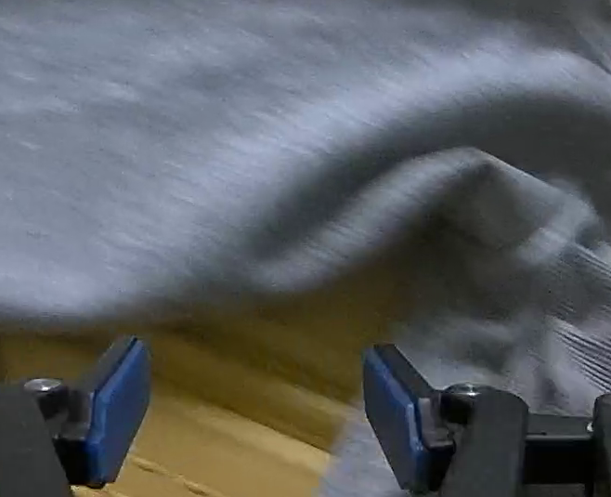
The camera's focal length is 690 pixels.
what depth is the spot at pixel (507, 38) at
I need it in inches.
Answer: 11.4 in.
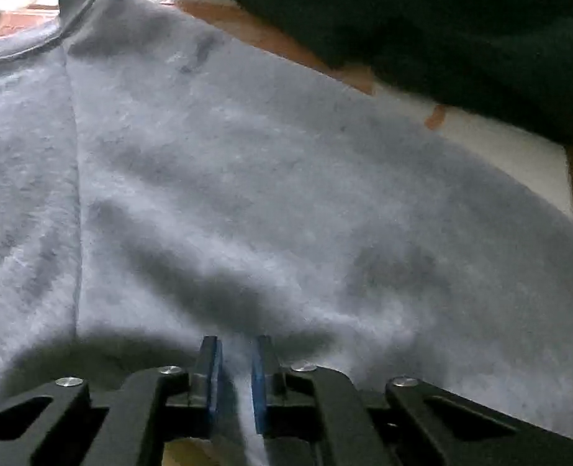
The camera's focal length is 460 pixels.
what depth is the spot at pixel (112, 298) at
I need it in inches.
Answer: 6.3 in.
